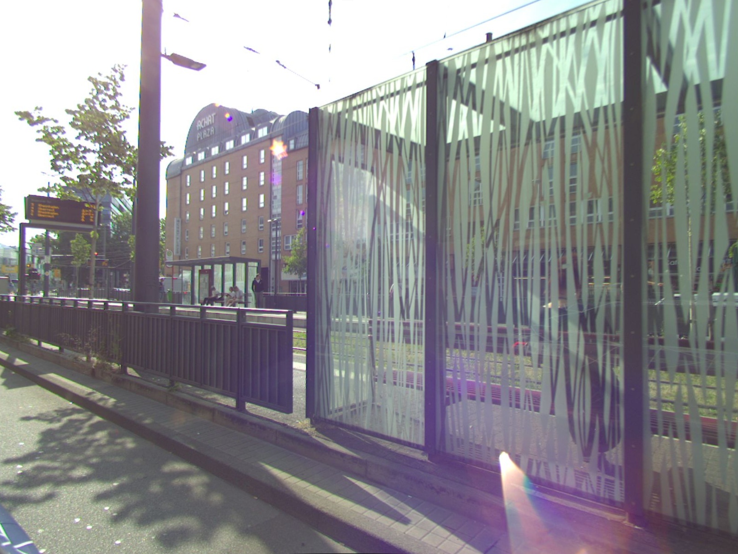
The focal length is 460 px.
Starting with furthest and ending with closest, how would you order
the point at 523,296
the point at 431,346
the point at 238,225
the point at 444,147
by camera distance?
the point at 238,225, the point at 431,346, the point at 444,147, the point at 523,296

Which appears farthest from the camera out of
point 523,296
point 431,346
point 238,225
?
point 238,225

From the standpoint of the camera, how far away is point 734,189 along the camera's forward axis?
2100 millimetres

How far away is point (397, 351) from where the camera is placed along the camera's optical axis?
36.4 ft

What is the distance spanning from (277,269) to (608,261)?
44764 millimetres

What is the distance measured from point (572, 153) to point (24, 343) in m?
11.0

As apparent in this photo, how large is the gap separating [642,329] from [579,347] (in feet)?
29.8

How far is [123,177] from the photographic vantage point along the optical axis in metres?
9.24

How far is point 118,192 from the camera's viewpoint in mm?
9230

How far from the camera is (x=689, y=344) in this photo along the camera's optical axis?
226 centimetres

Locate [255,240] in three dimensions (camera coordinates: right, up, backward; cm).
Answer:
(-1451, 457, -5814)

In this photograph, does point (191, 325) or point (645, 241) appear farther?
point (191, 325)

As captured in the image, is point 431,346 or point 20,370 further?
point 431,346

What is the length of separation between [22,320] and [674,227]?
38.7ft

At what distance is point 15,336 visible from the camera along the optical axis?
10058 mm

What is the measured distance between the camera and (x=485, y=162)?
2896 mm

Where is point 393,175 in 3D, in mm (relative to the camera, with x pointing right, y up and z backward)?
(170, 705, -3287)

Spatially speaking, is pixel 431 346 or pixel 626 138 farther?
pixel 431 346

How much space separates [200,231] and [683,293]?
233 ft

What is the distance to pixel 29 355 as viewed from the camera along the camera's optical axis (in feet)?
29.0

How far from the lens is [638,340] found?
230cm

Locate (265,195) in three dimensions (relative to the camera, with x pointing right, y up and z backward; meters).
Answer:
(-12.87, 9.85, -56.83)

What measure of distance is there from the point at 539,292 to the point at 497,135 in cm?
95
